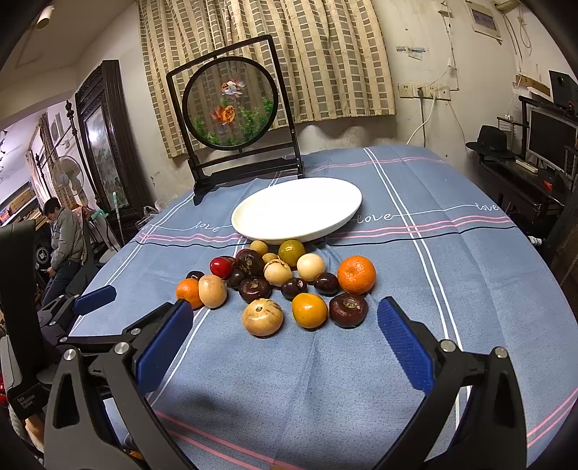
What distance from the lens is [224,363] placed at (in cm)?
20.8

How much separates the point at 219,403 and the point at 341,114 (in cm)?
126.1

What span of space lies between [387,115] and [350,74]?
0.348m

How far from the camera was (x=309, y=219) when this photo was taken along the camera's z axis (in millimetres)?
418

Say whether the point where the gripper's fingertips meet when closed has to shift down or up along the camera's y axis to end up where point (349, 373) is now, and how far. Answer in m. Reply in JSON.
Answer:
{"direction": "down", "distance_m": 0.093}

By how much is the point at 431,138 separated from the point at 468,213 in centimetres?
104.6

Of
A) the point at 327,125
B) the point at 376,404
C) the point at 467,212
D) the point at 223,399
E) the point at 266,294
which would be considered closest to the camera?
the point at 376,404

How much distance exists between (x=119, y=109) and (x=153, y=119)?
341 mm

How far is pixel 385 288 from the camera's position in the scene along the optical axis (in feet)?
0.809

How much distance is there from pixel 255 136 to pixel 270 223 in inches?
13.24

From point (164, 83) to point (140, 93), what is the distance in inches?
12.05

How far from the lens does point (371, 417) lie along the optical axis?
0.130 m

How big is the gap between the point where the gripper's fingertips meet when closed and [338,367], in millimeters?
116

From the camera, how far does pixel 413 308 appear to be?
0.210m

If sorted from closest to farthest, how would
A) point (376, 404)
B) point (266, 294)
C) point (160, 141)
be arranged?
point (376, 404), point (266, 294), point (160, 141)

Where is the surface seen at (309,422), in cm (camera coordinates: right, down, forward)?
(2.0, 16.0, 14.0)

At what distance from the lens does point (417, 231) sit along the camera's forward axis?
0.312 m

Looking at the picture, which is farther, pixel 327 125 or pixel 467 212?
pixel 327 125

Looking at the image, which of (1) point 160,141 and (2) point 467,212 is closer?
(2) point 467,212

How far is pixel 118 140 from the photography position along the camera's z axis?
46.69 inches

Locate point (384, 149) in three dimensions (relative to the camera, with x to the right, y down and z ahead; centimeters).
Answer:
(33.6, -29.6, 66.7)

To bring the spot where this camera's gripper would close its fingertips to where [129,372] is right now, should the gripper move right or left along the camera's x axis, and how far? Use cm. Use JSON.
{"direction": "left", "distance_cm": 5.4}

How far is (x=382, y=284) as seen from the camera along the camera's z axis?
254 millimetres

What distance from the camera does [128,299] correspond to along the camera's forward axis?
0.330 m

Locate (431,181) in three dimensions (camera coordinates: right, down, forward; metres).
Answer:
(0.342, -0.129, 0.431)

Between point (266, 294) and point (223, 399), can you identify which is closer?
point (223, 399)

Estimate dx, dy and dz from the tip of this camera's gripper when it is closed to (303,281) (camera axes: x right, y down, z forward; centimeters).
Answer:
(2.0, 2.1, 15.0)
